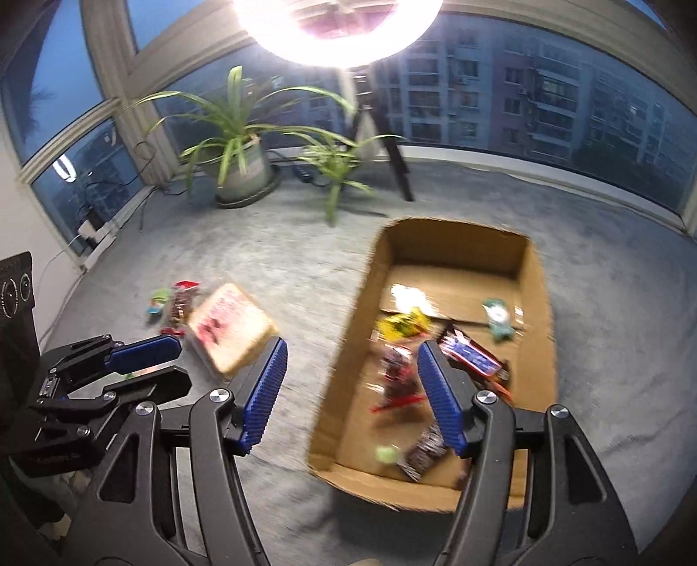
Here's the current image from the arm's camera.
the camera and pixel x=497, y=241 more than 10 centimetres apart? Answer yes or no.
Yes.

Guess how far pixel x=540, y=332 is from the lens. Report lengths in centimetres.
19.0 centimetres.

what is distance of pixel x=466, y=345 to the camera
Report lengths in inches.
8.7 inches.

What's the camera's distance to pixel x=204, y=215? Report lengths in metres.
0.500 metres.

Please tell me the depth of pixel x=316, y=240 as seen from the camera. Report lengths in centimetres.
38.3 centimetres.

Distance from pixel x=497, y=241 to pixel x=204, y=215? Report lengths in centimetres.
53.3 centimetres.

